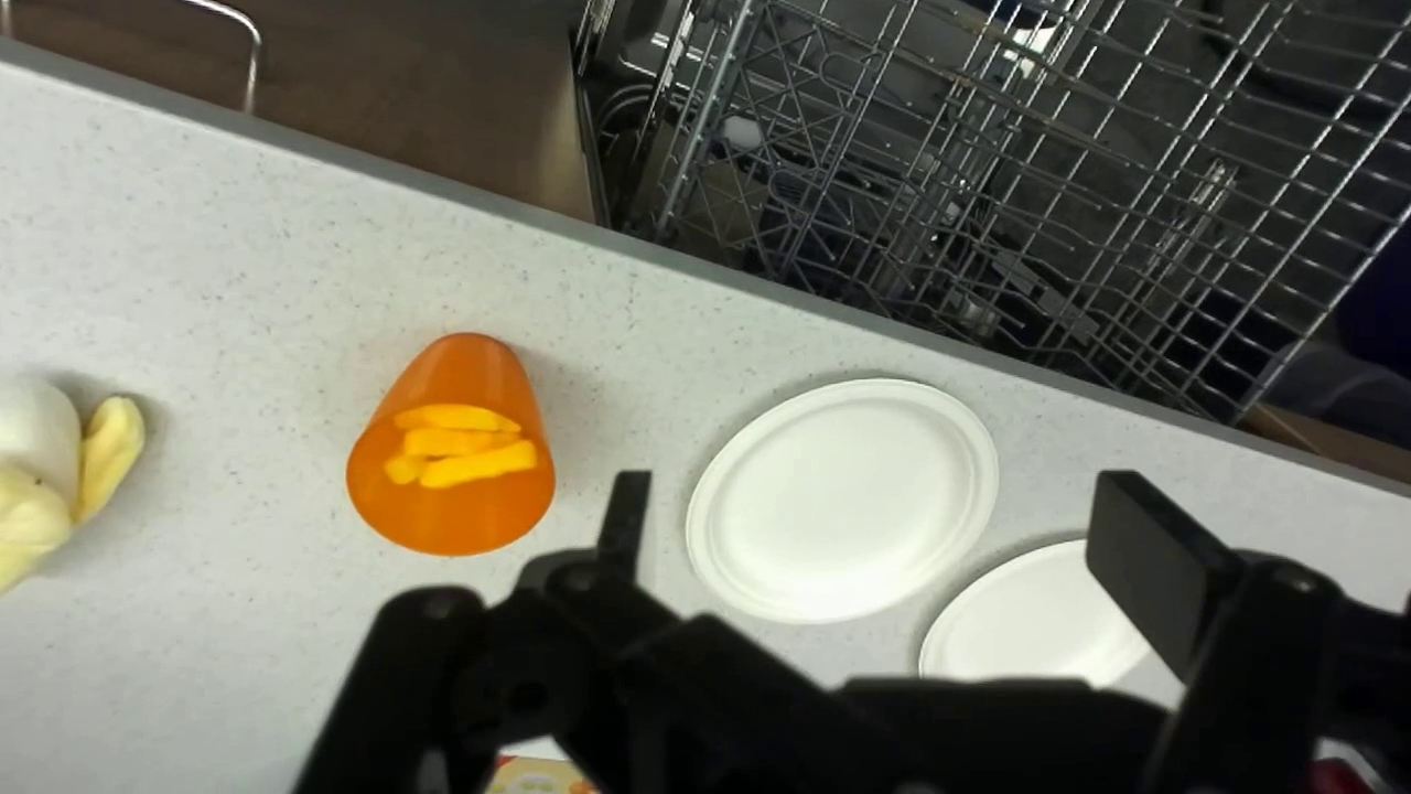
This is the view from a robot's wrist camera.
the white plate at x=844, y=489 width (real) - 18.2 cm
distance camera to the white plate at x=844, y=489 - 46.2 cm
